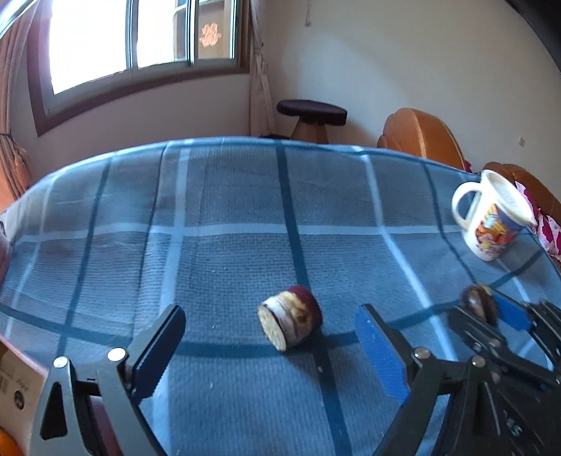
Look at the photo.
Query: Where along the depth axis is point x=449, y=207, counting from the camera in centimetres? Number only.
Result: 25.8
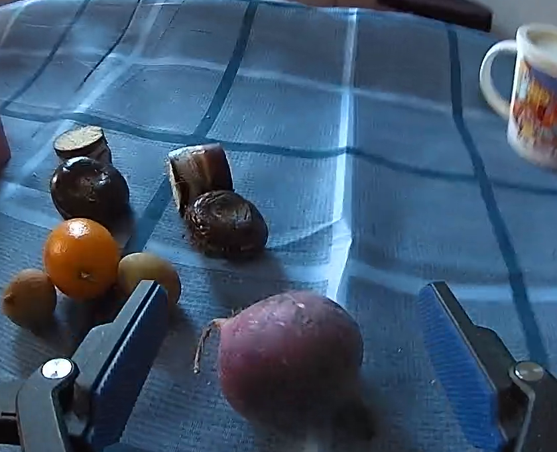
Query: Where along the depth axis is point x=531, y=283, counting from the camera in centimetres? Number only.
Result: 19.4
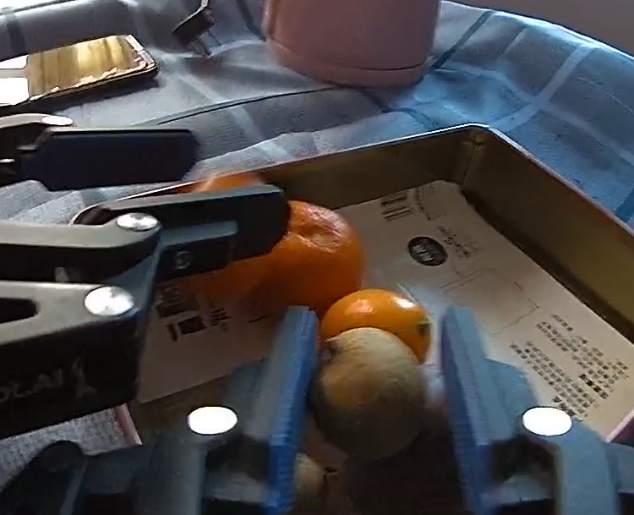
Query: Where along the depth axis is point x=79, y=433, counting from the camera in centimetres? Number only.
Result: 14.7
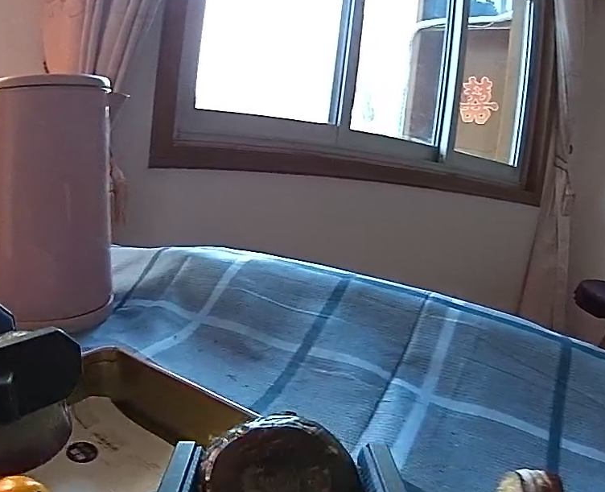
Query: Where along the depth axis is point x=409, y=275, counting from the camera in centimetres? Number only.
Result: 180.8
